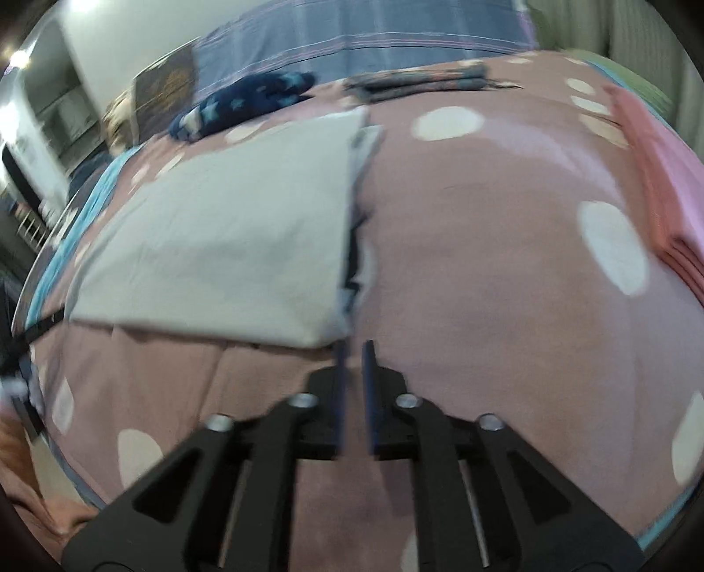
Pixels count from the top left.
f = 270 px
The spot at [557, 221] is it farther from camera than the spot at [434, 405]?
[A] No [B] Yes
B
For the spot at [265, 364] and the spot at [483, 337], which is farther from the camera?
[A] the spot at [265, 364] [B] the spot at [483, 337]
A
Tell me how far into the scene the spot at [227, 321] sits, measured from the camera.
[A] 2in [B] 11in [C] 6in [D] 3in
C
Estimate the camera's range to the spot at [194, 262].
[A] 8in [B] 2in [C] 5in [D] 3in
A
Camera-to-spot at [216, 297] range?
[A] 4in [B] 7in [C] 3in
B
